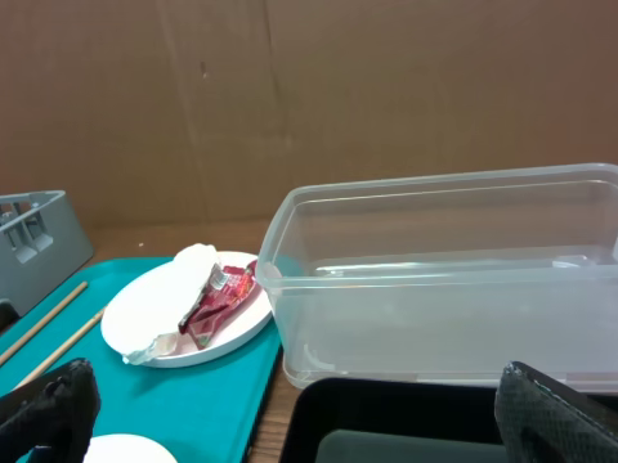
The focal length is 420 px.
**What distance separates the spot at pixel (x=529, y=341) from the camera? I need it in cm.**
30.1

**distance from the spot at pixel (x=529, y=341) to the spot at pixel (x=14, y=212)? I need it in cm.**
67.7

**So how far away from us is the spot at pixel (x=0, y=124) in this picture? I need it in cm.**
67.5

